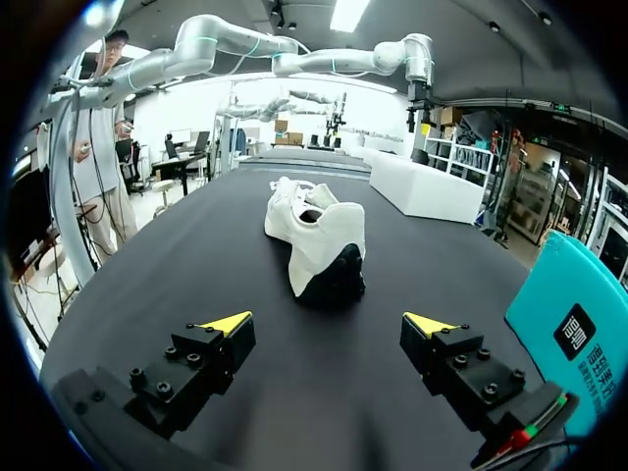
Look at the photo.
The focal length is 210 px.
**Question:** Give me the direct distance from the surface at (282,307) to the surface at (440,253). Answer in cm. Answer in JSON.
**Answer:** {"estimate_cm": 33.5}

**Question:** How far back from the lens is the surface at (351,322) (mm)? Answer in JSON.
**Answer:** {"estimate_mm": 217}

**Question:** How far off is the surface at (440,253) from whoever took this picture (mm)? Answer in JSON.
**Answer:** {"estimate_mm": 389}

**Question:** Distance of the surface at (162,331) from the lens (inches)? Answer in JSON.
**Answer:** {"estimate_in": 6.0}

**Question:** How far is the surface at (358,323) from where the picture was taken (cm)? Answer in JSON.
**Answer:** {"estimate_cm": 21.6}

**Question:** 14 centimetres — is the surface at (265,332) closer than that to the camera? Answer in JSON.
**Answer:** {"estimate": false}

